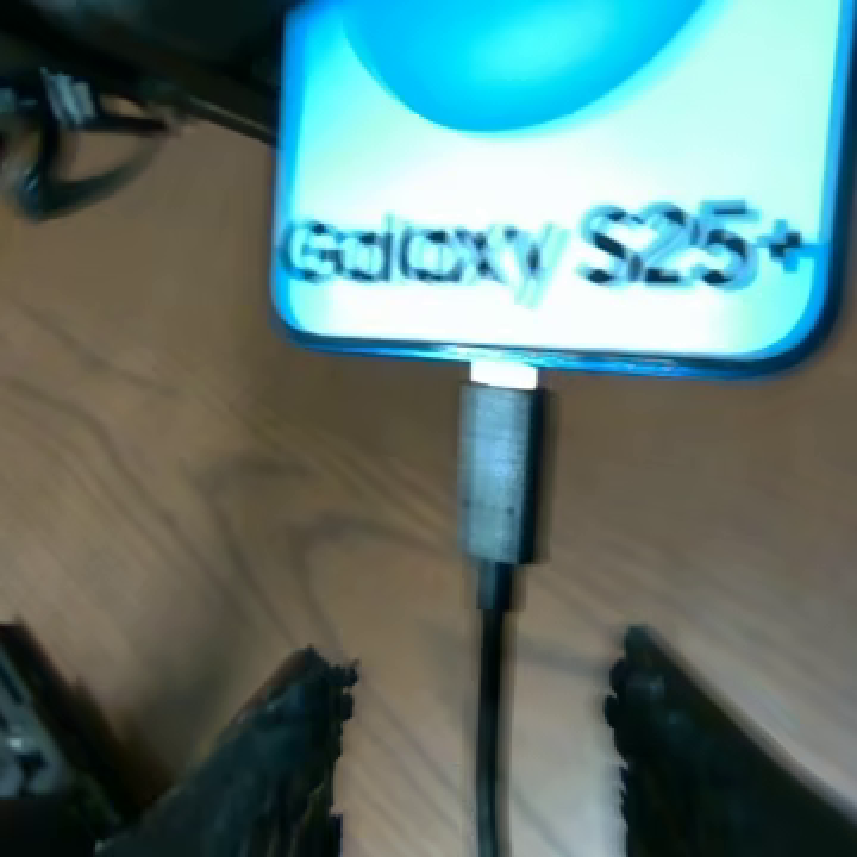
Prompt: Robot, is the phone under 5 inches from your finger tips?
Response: Yes

